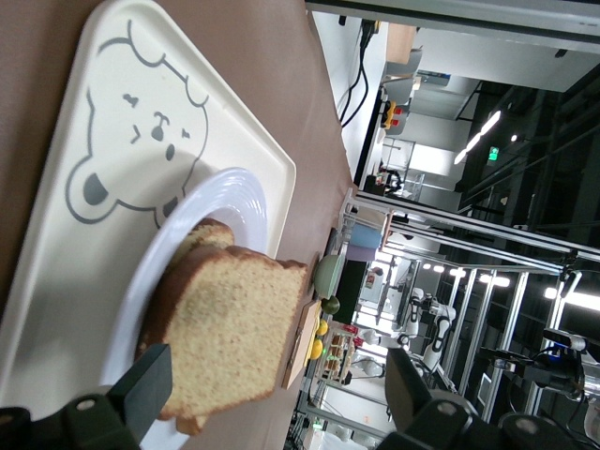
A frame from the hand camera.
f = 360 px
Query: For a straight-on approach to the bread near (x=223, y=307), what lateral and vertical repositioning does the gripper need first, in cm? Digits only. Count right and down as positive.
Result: (-3.9, -0.8)
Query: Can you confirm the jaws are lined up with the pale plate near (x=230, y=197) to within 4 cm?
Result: no
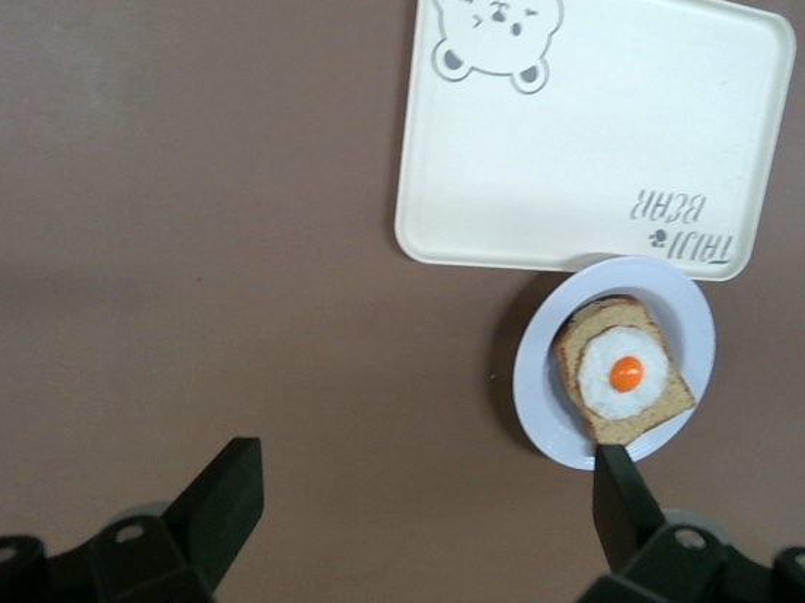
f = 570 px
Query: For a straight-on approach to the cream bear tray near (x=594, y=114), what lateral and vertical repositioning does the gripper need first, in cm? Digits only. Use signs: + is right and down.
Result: (12.9, -16.4)
